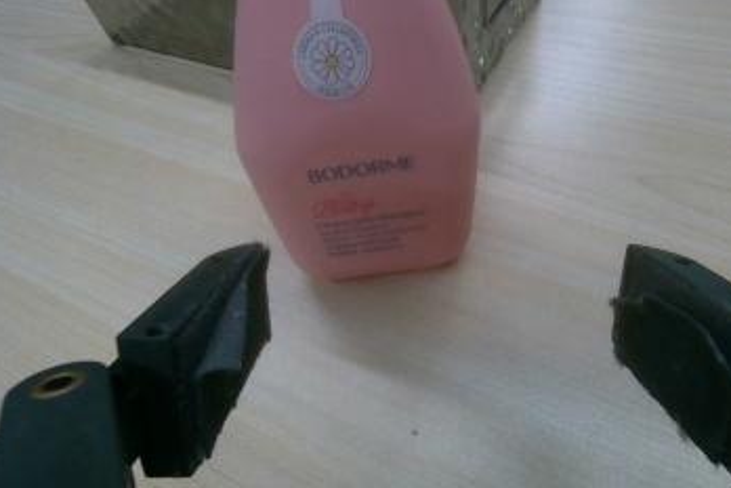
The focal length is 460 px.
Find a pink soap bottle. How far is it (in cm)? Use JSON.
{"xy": [358, 106], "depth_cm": 11.5}
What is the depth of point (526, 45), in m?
0.272
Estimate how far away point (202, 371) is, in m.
0.070
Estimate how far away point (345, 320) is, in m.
0.169
